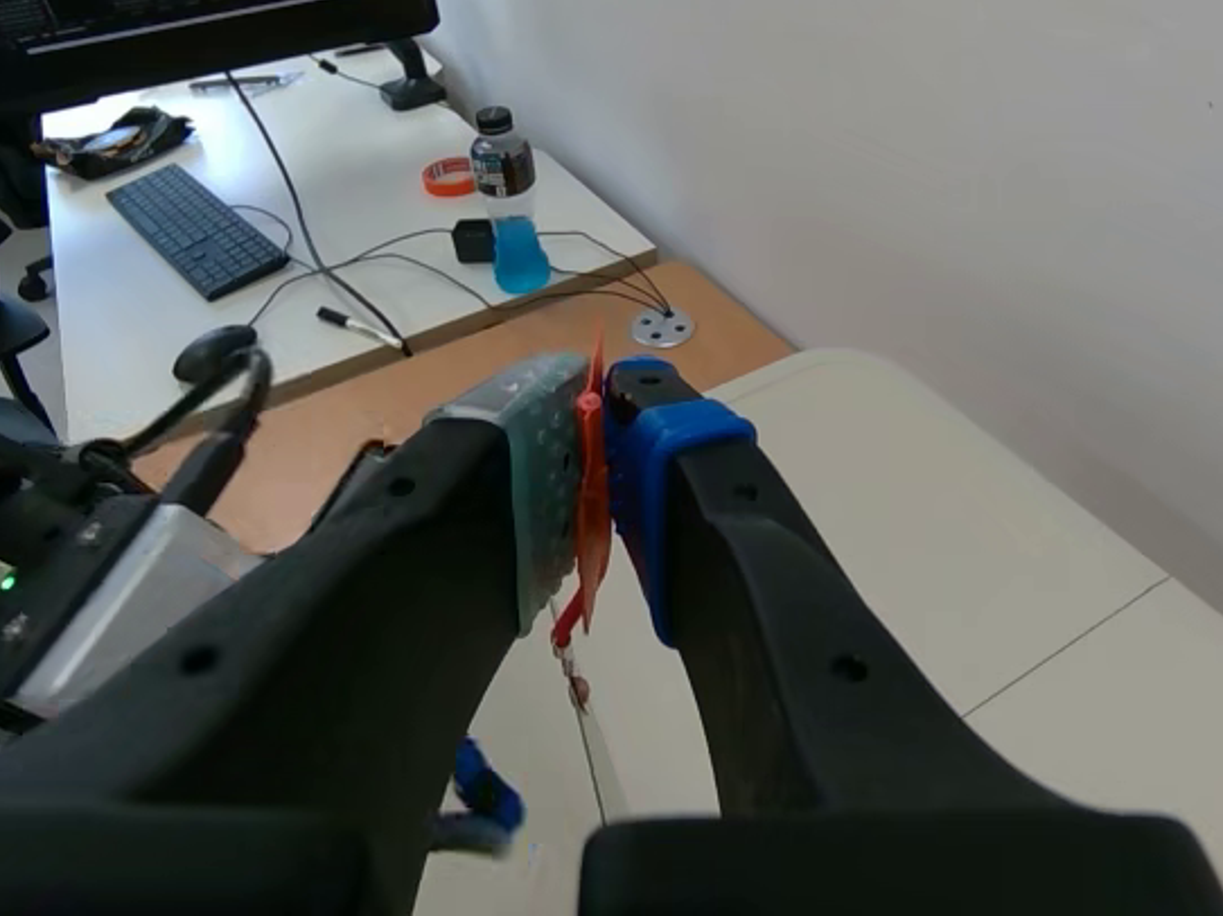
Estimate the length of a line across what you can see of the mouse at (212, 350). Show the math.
True span ≈ 9.3 cm
Edges: (178, 377), (246, 325)
Apparent span = √((246 − 178)² + (377 − 325)²) = 86 px
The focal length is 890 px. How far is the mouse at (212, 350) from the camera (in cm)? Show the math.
Depth = focal length × true span ÷ apparent span = 890 × 9.3 ÷ 86 = 96.2 cm
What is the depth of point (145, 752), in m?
0.055
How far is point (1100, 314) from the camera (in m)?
0.625
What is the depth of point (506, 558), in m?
0.103
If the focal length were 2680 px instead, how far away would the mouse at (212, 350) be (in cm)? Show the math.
Depth = focal length × true span ÷ apparent span = 2680 × 9.3 ÷ 86 = 289.8 cm
